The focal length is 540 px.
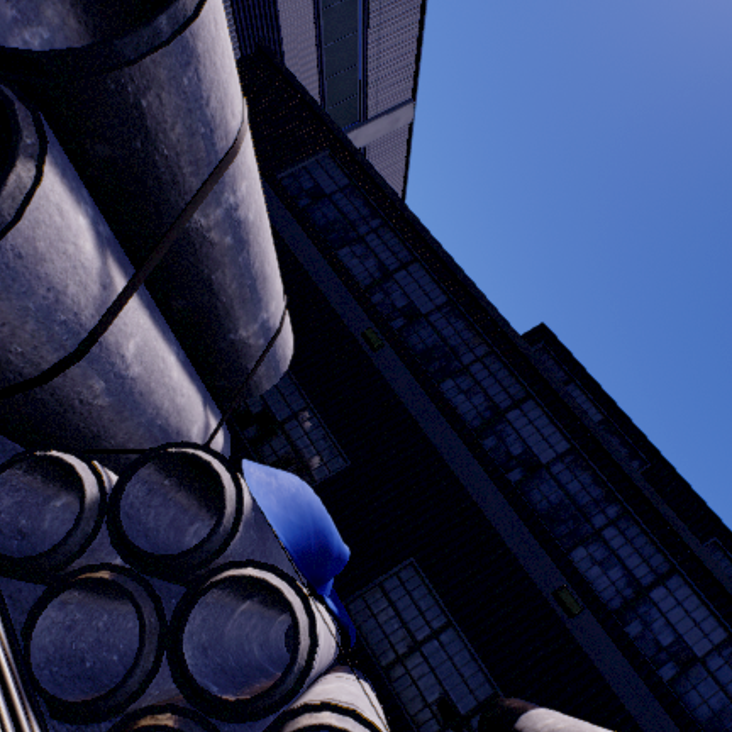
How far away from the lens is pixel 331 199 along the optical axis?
13.1 metres

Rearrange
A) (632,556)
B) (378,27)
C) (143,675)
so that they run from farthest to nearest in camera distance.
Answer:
1. (378,27)
2. (632,556)
3. (143,675)

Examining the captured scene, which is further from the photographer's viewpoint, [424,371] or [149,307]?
[424,371]

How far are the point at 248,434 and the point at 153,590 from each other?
6763 millimetres

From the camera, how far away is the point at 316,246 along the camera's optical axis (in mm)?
12252

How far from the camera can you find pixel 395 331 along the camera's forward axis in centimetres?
1139

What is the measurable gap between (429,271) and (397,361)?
233 centimetres

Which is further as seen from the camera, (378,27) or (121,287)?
(378,27)

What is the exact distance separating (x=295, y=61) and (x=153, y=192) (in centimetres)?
1699

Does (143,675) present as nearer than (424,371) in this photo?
Yes

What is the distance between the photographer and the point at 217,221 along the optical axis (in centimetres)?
556

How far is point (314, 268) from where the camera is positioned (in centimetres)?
1204

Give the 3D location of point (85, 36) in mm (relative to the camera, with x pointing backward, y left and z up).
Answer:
(-5464, 2714, 3117)

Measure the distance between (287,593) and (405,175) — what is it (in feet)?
85.5

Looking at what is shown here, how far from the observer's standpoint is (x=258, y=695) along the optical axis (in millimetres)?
3251

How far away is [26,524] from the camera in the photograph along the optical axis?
169 inches

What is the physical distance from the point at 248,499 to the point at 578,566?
7346 millimetres

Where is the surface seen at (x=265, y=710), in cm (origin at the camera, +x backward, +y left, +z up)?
(-330, 67, -229)

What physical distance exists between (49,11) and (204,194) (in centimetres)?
214

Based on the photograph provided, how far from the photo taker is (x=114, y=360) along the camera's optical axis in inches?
184

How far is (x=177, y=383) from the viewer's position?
5951mm

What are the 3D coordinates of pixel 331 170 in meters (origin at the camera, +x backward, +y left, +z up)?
(-13.57, 0.89, 4.55)

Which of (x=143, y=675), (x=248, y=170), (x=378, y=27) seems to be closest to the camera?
(x=143, y=675)
